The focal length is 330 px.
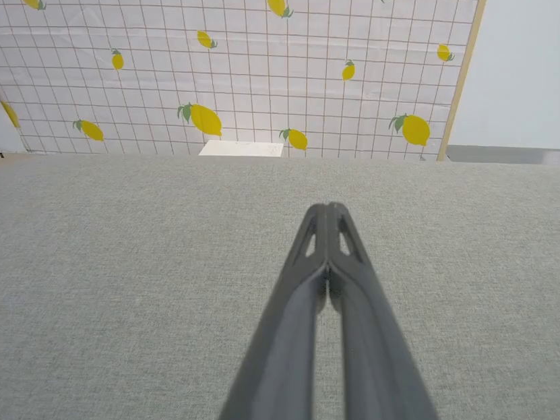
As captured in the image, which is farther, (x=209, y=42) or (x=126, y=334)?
(x=209, y=42)

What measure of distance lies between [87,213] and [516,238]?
0.410 m

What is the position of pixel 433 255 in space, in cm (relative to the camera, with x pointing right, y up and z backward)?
(13.1, -3.9, -27.5)

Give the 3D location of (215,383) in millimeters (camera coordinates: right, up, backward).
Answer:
(-37, -102, -206)

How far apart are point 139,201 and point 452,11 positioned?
752 millimetres

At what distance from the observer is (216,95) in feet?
2.823

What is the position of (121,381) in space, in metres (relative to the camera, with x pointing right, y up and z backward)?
(-0.094, -0.102, -0.212)

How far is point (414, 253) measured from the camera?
277 millimetres

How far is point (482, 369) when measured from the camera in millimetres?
198

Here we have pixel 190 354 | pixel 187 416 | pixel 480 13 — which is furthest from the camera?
pixel 480 13

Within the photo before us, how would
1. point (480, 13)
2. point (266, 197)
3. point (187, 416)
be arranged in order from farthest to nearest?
point (480, 13) > point (266, 197) > point (187, 416)

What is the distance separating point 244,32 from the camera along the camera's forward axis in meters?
0.760

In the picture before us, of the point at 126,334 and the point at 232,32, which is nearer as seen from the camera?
the point at 126,334

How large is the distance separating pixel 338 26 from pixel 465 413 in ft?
2.508

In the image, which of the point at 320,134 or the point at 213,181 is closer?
the point at 213,181

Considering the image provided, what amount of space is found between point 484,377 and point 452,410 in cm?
3.2

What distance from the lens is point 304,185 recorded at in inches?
14.59

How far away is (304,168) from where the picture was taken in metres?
0.405

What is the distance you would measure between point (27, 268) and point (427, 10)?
0.823 meters

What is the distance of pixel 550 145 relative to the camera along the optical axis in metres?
1.001

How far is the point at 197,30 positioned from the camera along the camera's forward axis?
30.36 inches

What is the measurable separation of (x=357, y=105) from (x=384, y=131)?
0.106 meters

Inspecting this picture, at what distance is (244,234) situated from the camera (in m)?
0.307
